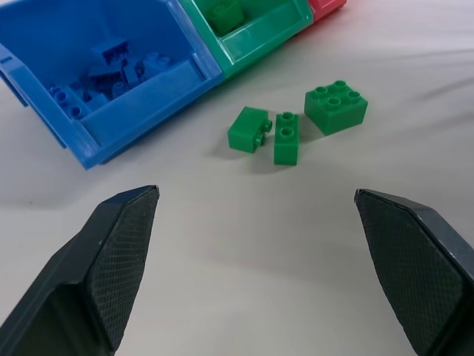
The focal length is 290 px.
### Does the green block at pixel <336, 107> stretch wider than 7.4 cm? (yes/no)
no

